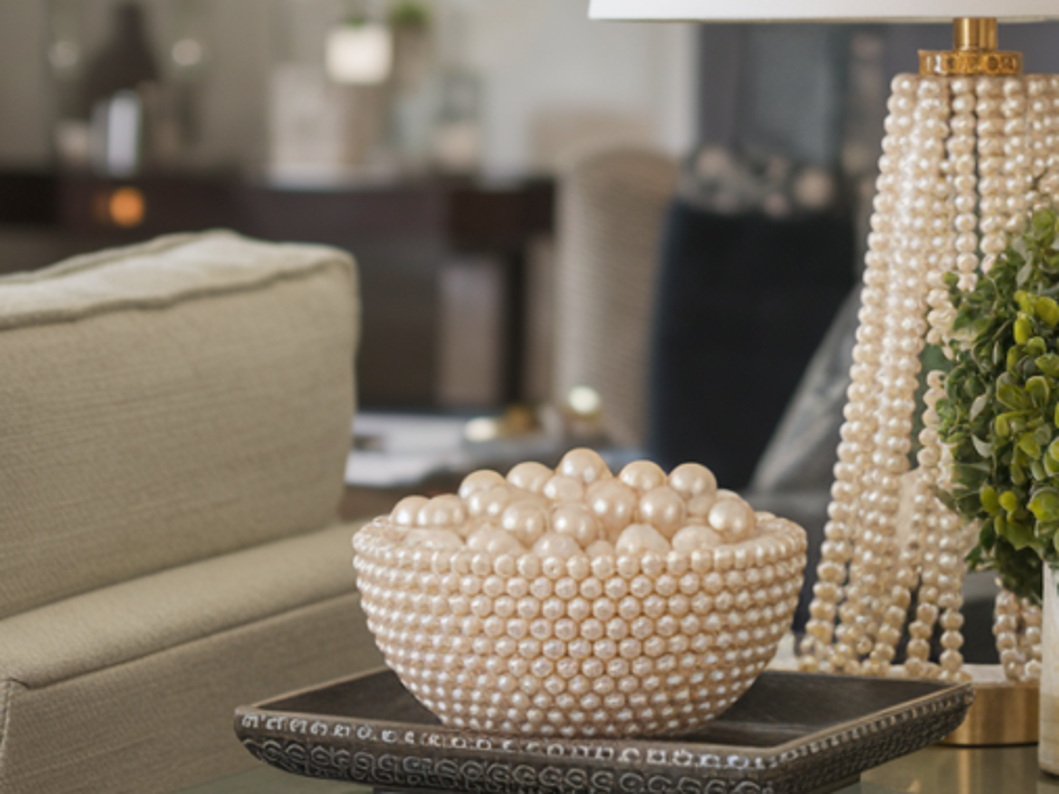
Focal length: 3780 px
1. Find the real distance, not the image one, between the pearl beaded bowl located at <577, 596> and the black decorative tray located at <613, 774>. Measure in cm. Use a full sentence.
From the pearl beaded bowl located at <577, 596> to the black decorative tray located at <613, 774> it is 8 cm.
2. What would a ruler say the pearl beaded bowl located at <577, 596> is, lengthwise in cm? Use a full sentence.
End to end, the pearl beaded bowl located at <577, 596> spans about 21 cm.
